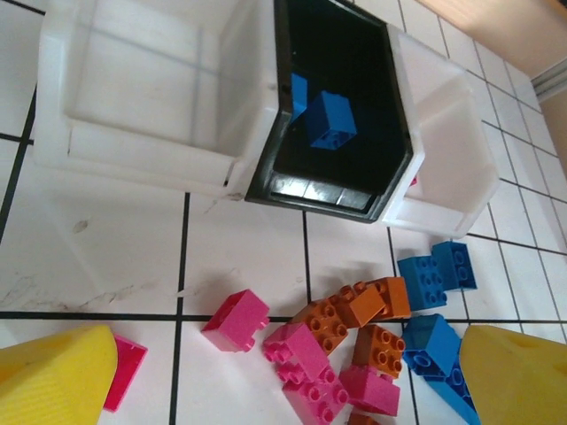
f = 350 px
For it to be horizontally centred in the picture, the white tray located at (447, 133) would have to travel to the left.
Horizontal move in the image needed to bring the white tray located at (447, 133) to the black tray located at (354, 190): left.
